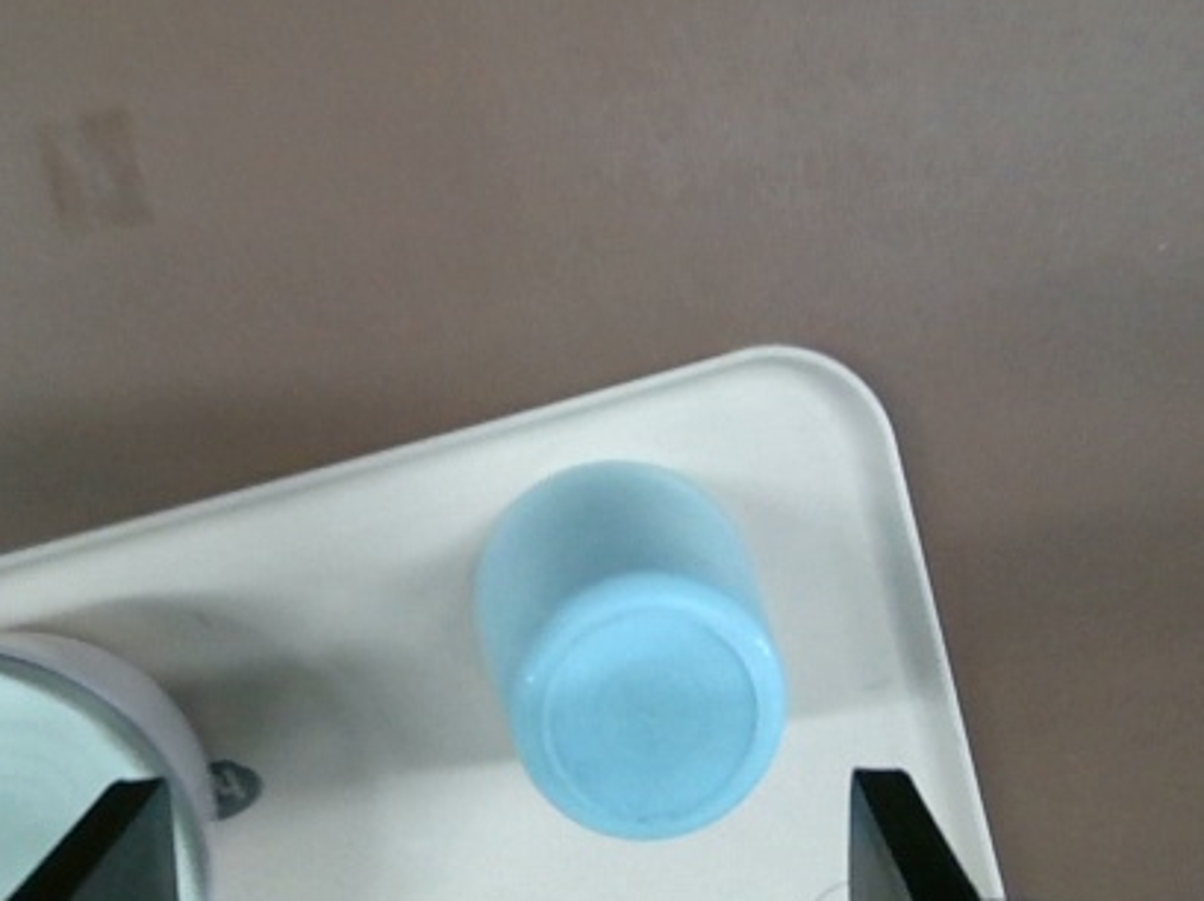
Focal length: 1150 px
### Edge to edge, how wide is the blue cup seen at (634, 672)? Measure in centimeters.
around 5.6 cm

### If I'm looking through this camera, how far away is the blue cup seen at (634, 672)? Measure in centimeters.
around 23.3 cm

